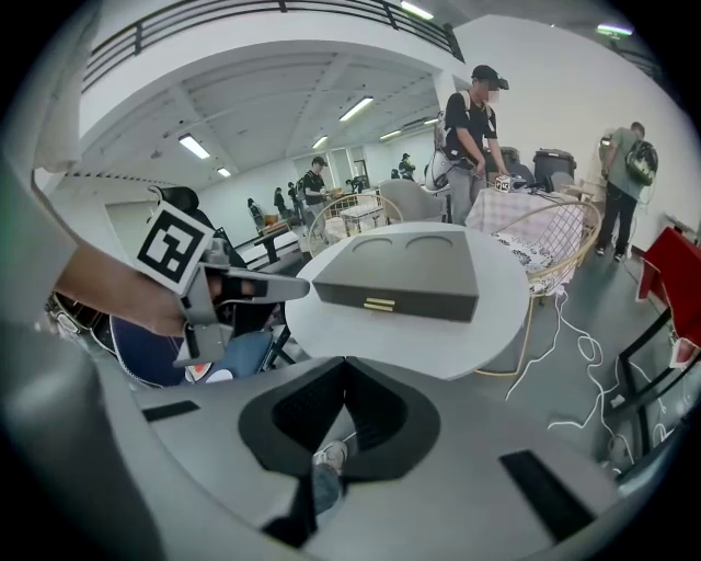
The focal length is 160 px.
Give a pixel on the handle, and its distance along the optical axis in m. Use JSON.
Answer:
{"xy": [380, 305], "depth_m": 0.227}

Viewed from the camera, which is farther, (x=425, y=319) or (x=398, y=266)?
(x=398, y=266)

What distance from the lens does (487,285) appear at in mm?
219

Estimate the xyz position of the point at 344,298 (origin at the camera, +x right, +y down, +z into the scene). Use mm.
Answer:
(-7, 33, 258)

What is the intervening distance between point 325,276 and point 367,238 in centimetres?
15.0

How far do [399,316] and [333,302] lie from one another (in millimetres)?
111

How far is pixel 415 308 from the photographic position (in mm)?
206

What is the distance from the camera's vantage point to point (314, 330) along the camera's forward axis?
0.242 metres

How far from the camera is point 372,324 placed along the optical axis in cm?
22.5

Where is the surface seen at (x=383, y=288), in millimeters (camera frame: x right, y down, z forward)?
(46, 15, 211)

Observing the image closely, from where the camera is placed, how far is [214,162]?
312.9 cm

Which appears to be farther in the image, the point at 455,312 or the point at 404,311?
the point at 404,311

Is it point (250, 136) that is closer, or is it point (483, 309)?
point (483, 309)

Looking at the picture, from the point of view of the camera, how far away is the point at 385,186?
932 mm

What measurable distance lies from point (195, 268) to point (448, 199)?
124.8 cm

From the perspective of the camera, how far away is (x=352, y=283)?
238 millimetres

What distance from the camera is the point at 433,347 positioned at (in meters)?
0.174

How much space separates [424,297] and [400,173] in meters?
5.065
